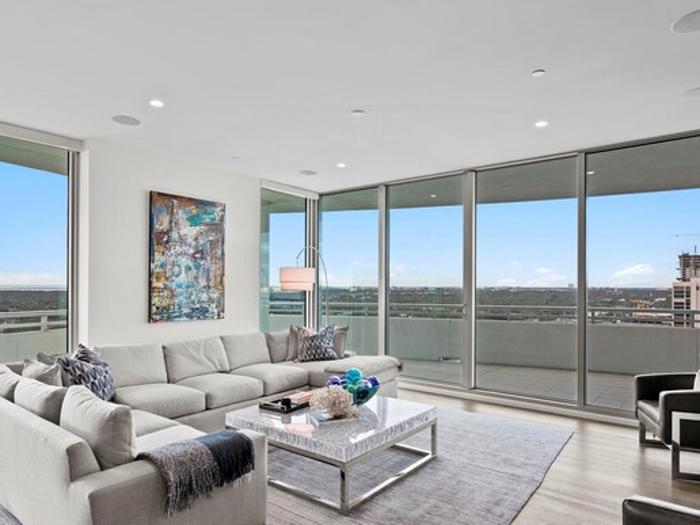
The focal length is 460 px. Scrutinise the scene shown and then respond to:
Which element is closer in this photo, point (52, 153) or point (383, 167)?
point (52, 153)

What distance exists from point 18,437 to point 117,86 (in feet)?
7.47

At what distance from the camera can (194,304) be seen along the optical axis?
17.3ft

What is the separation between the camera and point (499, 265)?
5.52m

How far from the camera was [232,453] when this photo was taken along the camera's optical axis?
2.30 metres

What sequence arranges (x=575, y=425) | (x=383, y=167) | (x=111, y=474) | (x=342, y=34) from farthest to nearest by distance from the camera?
(x=383, y=167) → (x=575, y=425) → (x=342, y=34) → (x=111, y=474)

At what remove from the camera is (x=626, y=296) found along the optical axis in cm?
464

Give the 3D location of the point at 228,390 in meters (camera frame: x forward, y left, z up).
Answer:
(4.11, 1.07, -1.13)

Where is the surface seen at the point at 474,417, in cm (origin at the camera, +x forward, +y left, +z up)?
(465, -127, -158)

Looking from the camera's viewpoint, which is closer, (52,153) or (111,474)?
(111,474)

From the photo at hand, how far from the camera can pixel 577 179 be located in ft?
16.1

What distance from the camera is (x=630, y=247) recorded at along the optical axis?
462 cm

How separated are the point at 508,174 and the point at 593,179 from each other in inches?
37.7

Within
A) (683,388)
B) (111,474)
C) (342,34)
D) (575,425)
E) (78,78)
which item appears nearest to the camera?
(111,474)

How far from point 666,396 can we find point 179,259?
4.66 meters

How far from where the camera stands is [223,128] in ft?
13.4

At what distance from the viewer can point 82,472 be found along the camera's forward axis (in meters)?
2.00

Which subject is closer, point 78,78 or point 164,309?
point 78,78

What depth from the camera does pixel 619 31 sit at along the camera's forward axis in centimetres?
244

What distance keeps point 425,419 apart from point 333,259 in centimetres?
396

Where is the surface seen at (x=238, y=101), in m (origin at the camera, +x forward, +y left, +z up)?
(3.49, 0.83, 1.20)

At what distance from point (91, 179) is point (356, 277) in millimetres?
3656

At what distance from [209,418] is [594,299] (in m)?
4.00
